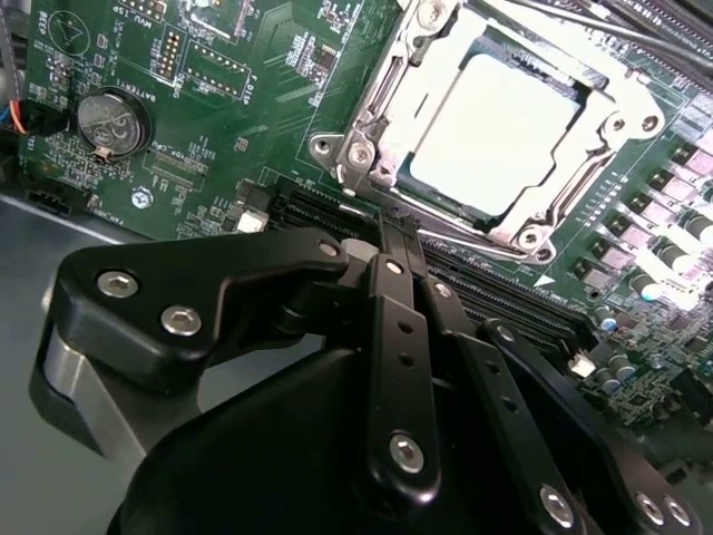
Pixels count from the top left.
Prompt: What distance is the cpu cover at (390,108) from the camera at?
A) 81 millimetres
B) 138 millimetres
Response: B

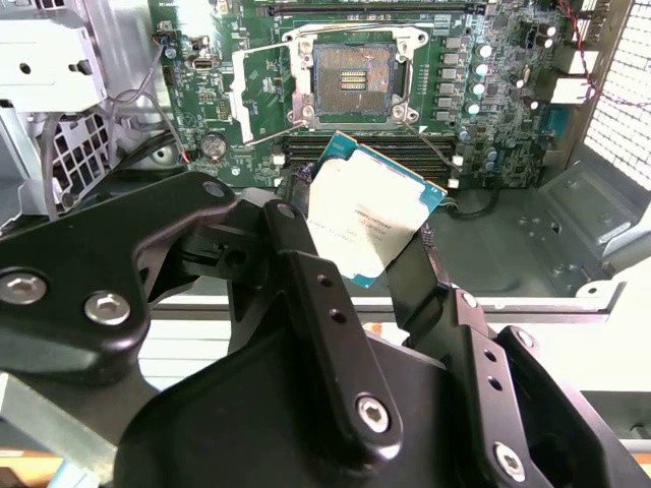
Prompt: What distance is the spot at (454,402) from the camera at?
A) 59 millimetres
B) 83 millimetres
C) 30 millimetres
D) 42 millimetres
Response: B

